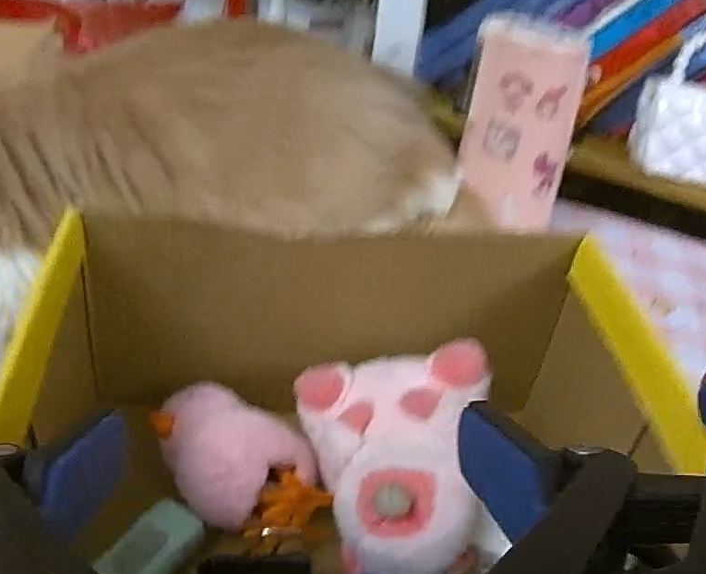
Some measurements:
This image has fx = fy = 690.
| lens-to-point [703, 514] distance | 3.1 in |
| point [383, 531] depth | 9.6 in |
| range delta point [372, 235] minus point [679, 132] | -10.2 in |
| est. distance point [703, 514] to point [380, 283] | 9.4 in |
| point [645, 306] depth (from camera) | 19.1 in |
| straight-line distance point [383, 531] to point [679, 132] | 18.9 in |
